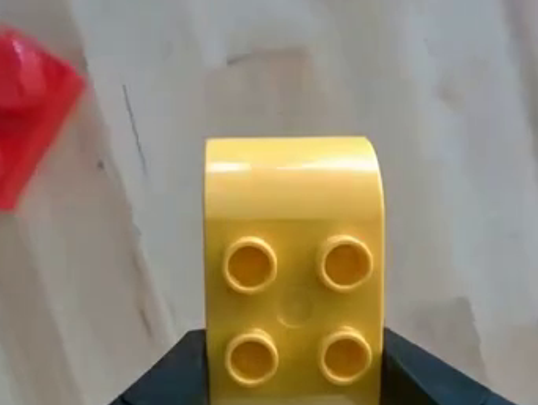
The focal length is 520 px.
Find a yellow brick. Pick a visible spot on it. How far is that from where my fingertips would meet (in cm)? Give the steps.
Where the fingertips would meet: at (299, 359), depth ≈ 10.9 cm
Yellow brick: at (291, 196), depth ≈ 8.9 cm
Ahead = object depth − fingertip depth = 8.9 − 10.9 = -2.0 cm
Right of the fingertips ≈ -0.3 cm
Down from the fingertips ≈ -3.2 cm
Total distance = √(ahead² + right² + down²) = √((-2.0)² + (-0.3)² + (-3.2)²) = 3.8 cm
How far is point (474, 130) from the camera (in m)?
0.221
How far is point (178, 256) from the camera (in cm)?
22.0
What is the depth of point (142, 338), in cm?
22.3
